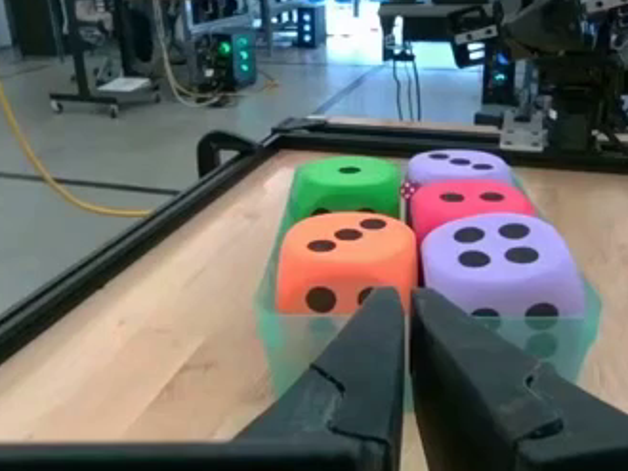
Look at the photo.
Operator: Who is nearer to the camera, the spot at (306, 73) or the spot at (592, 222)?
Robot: The nearer one is the spot at (592, 222).
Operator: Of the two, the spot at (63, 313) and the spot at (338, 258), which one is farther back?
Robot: I think the spot at (63, 313).
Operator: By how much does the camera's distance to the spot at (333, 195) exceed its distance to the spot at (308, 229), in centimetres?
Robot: 7.2 cm behind.
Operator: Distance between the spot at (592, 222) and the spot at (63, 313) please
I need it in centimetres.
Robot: That's roughly 46.4 cm.
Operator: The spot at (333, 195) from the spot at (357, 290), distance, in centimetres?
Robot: They're about 12.8 cm apart.
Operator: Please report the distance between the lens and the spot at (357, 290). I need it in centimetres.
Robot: 34.1 cm or so.
